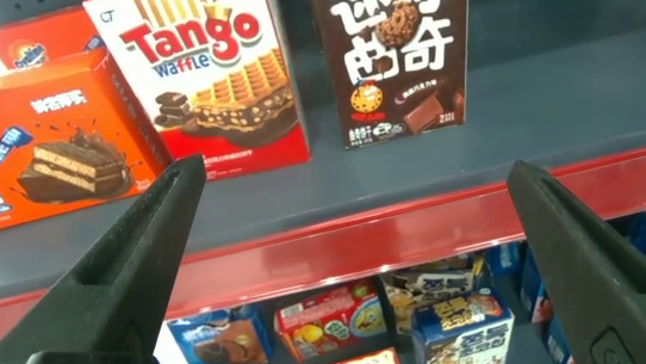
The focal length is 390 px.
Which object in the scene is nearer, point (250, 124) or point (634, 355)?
point (634, 355)

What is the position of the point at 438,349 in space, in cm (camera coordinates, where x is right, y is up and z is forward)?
(12.7, -18.5, 42.6)

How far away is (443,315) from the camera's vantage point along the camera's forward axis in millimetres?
435

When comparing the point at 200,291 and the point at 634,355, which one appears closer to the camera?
the point at 634,355

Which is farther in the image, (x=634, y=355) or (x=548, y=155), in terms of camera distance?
(x=548, y=155)

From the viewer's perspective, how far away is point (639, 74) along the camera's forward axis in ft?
0.945

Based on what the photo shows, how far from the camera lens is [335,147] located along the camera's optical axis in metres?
0.282

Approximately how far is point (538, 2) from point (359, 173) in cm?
32.1

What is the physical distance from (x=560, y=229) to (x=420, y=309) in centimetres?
38.3

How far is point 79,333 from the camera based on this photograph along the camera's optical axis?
0.221 feet

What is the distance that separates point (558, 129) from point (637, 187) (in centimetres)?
5.8

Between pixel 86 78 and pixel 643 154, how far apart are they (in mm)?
332

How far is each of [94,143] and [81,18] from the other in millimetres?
174

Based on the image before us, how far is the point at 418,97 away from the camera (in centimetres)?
26.0

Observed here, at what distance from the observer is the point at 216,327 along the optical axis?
52.4 cm

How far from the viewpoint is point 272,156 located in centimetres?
26.8

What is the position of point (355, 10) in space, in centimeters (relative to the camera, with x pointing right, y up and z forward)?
(1.9, 9.7, 22.5)

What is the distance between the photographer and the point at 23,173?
262mm

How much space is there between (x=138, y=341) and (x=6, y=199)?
0.266 m

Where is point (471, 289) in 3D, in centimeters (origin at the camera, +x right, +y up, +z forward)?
(18.2, -13.1, 47.5)

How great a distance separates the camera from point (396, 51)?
0.789ft
